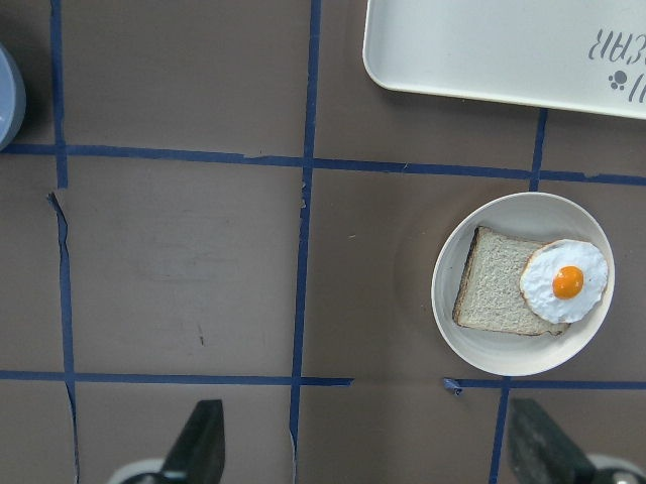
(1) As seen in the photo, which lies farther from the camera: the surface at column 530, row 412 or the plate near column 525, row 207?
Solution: the plate near column 525, row 207
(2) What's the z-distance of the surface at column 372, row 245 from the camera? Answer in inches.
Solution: 19.5 in
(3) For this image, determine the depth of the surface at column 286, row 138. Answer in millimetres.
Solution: 470 mm
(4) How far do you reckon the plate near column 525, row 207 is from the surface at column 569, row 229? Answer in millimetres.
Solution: 57 mm
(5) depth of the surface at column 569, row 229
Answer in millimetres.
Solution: 495 mm
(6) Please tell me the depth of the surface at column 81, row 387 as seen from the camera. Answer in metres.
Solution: 0.500 m
